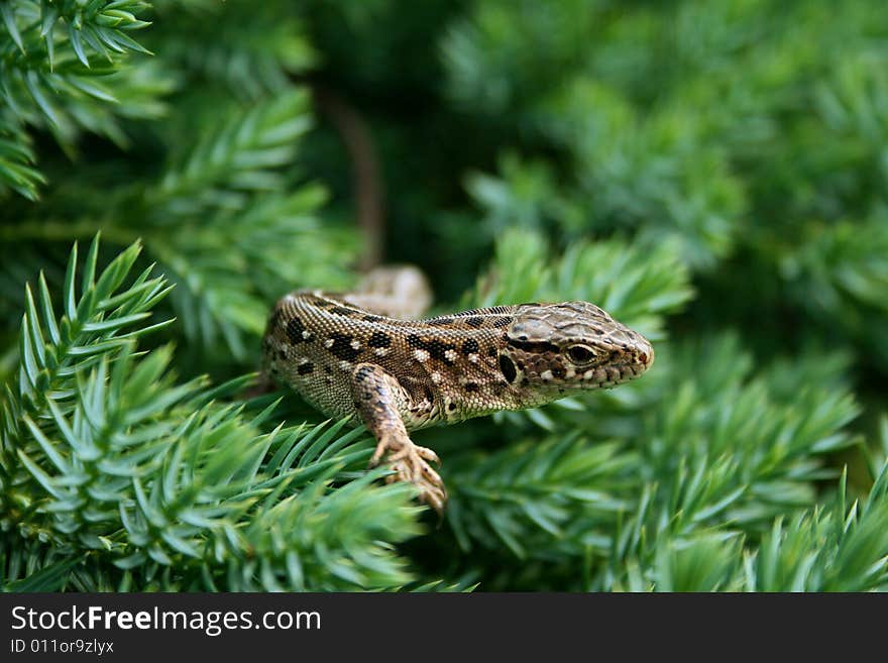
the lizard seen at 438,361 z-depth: 13.4 cm.
